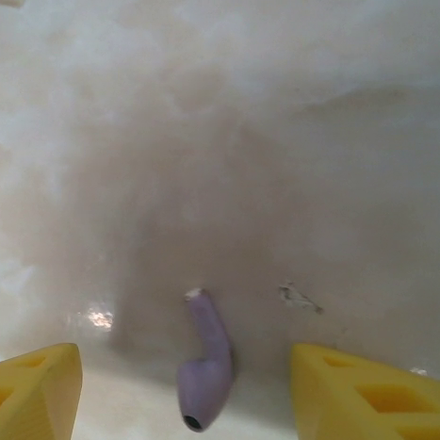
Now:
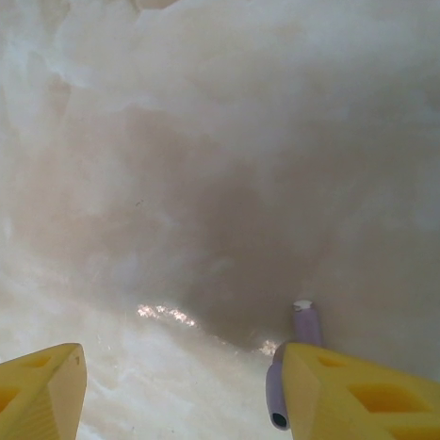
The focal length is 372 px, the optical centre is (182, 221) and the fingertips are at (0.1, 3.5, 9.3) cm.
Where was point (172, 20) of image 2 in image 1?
out of view
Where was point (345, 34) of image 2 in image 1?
[103, 40]
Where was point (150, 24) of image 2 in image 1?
out of view
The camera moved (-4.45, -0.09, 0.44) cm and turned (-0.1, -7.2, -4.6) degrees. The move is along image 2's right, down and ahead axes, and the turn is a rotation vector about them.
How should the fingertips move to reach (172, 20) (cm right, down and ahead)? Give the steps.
Same point in image 1: out of view, so can't triangulate
Depth by eye ≈ 10.8 cm
Right of the camera = (x − centre x) × depth ÷ focal length = (172 − 182) × 10.8 ÷ 372 = -0.3 cm
Down from the camera = (y − centre y) × depth ÷ focal length = (20 − 221) × 10.8 ÷ 372 = -5.8 cm
From the fingertips = (right, down, depth) − fingertips = (-0.3, -5.8, 10.8) − (0.1, 3.5, 9.3) = (-0.4, -9.3, 1.5) cm
If I closed now, would that point be between the fingertips? no
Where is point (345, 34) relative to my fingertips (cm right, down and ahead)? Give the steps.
Same point in image 1: (103, 40)
Lens distortion: small
Without the rotation = (103, 40) rotated by (0.1, 7.2, 4.6) degrees = (165, 38)
Shift in x = 165 − 345 = -180 px
Pixels from centre = 165 − 182 = -17 px
Depth = (focal length × move right − pixels from centre × move ahead) ÷ shift = (372 × (-4.45) − (-17) × 0.44) ÷ (-180) = (-1655.4 − (-7.48)) ÷ (-180) = -1647.92 ÷ (-180) = 9.2 cm
Right of the camera = (x − centre x) × depth ÷ focal length = (345 − 182) × 9.2 ÷ 372 = 4.0 cm
Down from the camera = (y − centre y) × depth ÷ focal length = (34 − 221) × 9.2 ÷ 372 = -4.6 cm
From the fingertips = (right, down, depth) − fingertips = (4.0, -4.6, 9.2) − (0.1, 3.5, 9.3) = (3.9, -8.1, -0.1) cm
If I closed now, would that point be between the fingertips? no
